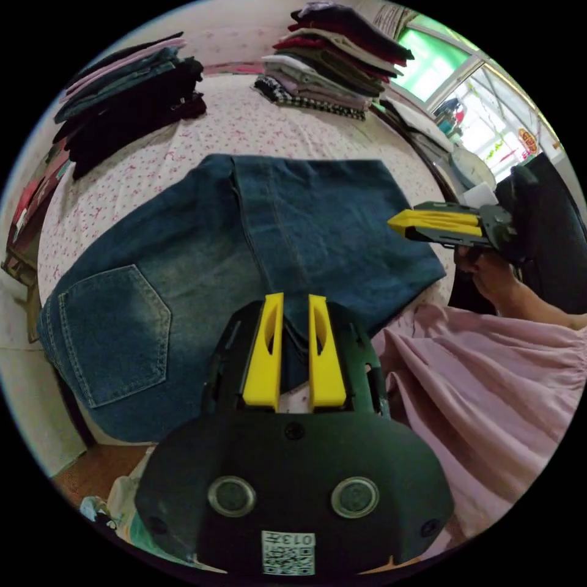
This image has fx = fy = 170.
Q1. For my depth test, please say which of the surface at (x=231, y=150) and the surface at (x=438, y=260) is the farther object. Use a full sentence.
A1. Of the surface at (x=231, y=150) and the surface at (x=438, y=260), the more distant from the viewpoint is the surface at (x=438, y=260).

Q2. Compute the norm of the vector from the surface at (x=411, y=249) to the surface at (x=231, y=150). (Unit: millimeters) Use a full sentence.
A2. Taking depth into account, the surface at (x=411, y=249) and the surface at (x=231, y=150) are 386 mm apart.

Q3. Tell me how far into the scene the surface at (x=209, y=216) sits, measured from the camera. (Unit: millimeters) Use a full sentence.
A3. Along the camera's viewing axis, the surface at (x=209, y=216) is 193 mm out.

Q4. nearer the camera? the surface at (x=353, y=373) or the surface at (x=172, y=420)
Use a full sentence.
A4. Comparing the surface at (x=353, y=373) with the surface at (x=172, y=420), the nearer to the camera is the surface at (x=353, y=373).

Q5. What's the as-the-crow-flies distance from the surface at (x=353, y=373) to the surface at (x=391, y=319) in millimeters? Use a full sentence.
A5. The straight-line distance between the surface at (x=353, y=373) and the surface at (x=391, y=319) is 207 mm.

